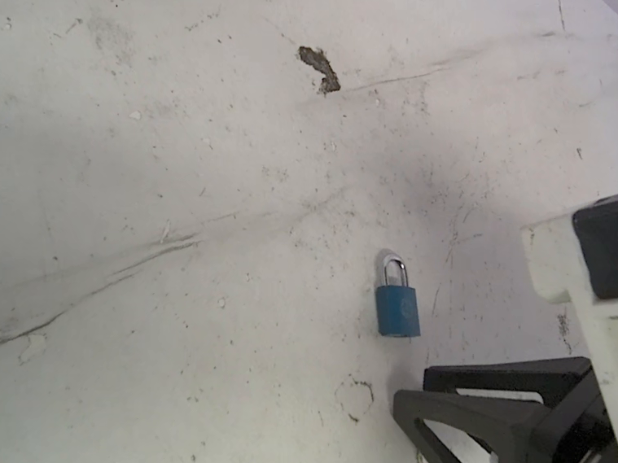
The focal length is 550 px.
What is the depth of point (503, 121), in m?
0.424
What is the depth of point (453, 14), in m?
0.420
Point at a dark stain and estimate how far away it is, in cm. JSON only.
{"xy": [309, 56], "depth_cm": 31.1}
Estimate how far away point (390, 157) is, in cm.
33.1
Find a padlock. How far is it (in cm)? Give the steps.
Location: (396, 296)
Edge pixels: (391, 252), (400, 337)
Span in pixels = √((400 − 391)² + (337 − 252)²) = 85 px
Real span ≈ 4.6 cm
Distance = focal length × real span / span in pixels = 550 × 4.6 / 85 = 29.8 cm
